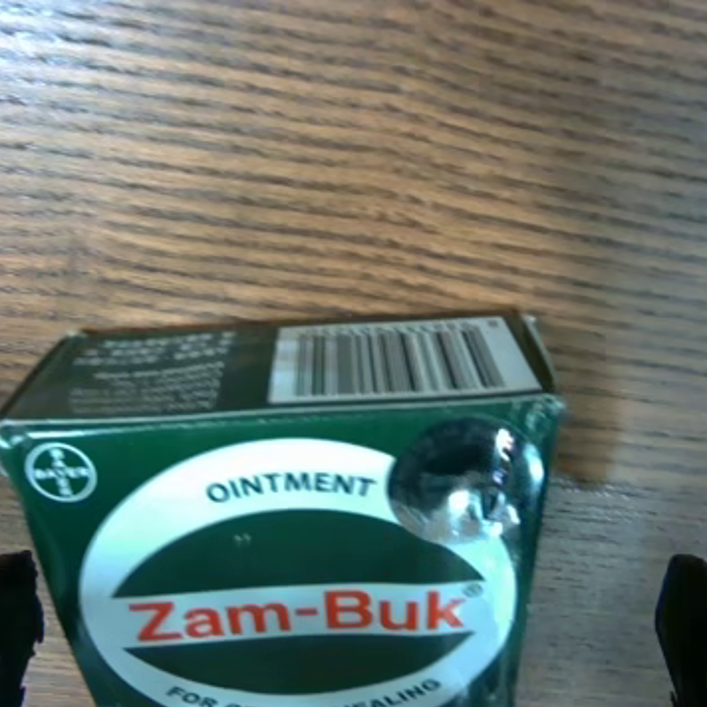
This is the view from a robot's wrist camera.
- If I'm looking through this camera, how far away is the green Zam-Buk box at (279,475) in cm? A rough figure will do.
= 7
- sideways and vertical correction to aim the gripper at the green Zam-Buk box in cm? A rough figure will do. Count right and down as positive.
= -1, -3
